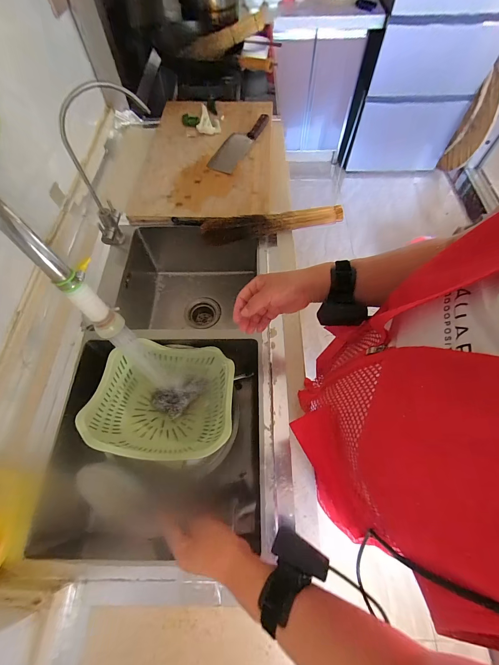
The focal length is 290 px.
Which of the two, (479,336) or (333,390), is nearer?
(479,336)

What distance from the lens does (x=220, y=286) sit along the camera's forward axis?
933 millimetres

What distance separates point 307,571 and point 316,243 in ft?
6.28

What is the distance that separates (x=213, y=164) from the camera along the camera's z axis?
93.2cm

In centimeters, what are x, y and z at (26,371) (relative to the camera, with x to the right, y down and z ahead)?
(-47.2, 8.3, 60.5)

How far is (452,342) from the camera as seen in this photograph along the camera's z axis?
236 millimetres

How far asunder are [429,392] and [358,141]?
2519mm

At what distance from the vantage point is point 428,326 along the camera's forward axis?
0.27 m

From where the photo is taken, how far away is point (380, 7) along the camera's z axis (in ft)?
5.26

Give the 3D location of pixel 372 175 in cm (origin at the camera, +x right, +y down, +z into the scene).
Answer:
(98.7, -126.1, 228.7)

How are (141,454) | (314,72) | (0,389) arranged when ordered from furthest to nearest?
(314,72) > (0,389) > (141,454)

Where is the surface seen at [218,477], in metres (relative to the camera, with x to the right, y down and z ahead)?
(-0.070, 0.329, 0.647)

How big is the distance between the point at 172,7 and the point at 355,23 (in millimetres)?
1004

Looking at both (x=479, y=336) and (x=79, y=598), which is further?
(x=79, y=598)

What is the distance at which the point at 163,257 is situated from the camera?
0.90 m

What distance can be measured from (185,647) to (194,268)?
866 mm

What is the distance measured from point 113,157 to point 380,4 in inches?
72.80

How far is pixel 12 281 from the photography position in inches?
22.15

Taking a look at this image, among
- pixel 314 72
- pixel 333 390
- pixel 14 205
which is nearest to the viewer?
pixel 333 390

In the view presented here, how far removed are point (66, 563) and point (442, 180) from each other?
2994mm

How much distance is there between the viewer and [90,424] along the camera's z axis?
47.6 centimetres

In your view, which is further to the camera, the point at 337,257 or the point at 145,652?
the point at 337,257

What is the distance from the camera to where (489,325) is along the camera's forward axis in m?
0.21
